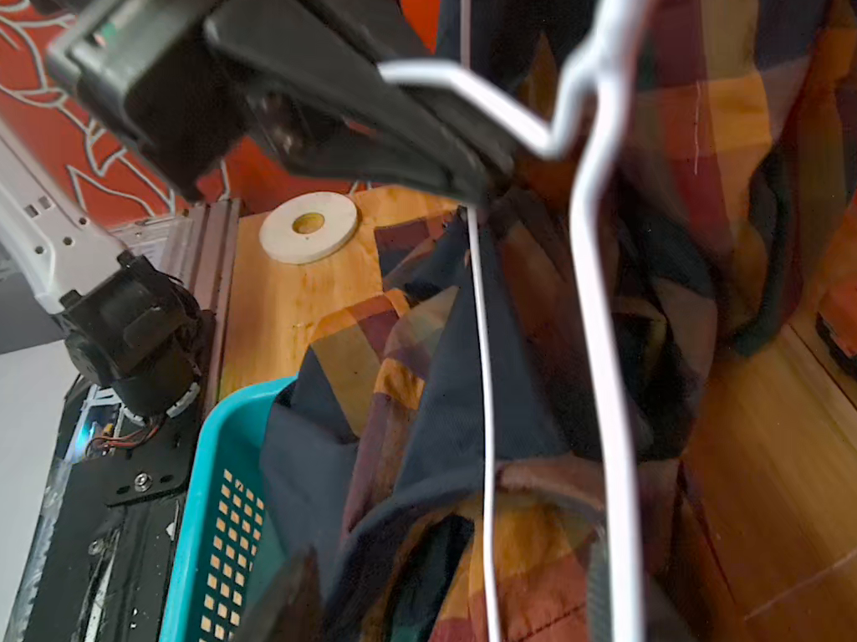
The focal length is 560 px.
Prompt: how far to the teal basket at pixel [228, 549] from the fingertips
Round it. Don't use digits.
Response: thirty-two centimetres

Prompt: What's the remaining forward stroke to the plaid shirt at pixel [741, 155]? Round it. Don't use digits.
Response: thirty-one centimetres

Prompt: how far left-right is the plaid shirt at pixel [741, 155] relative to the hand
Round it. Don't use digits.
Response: right: nineteen centimetres

